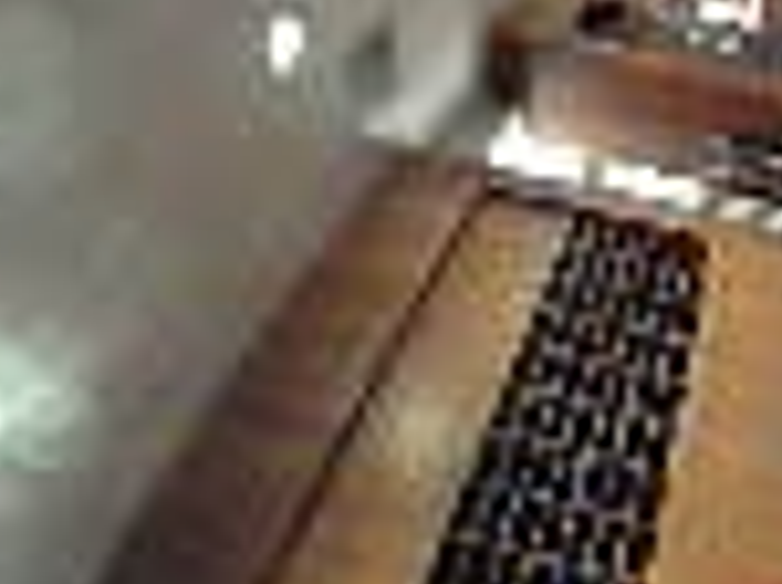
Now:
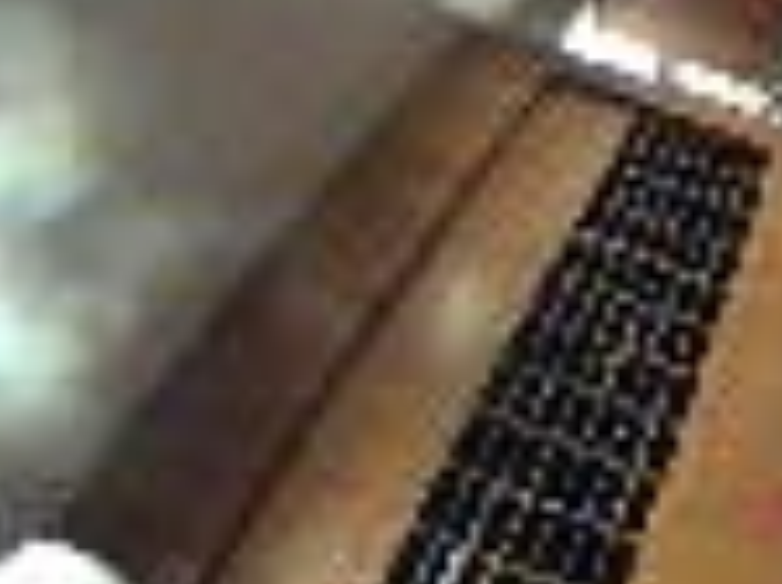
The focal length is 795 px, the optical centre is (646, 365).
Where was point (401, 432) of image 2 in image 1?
[374, 565]
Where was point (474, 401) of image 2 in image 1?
[443, 524]
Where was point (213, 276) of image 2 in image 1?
[167, 425]
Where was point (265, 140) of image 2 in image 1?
[207, 282]
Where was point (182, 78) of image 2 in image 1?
[118, 227]
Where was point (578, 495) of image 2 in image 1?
out of view
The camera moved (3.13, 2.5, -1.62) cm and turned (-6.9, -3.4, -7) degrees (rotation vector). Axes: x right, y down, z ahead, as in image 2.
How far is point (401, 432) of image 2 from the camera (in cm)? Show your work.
Match in image 1: (374, 565)
Lens distortion: too large to triangulate
Depth: about 317.2 cm
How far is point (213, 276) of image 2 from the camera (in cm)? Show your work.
Match in image 1: (167, 425)
Lens distortion: too large to triangulate
Depth: about 313.9 cm
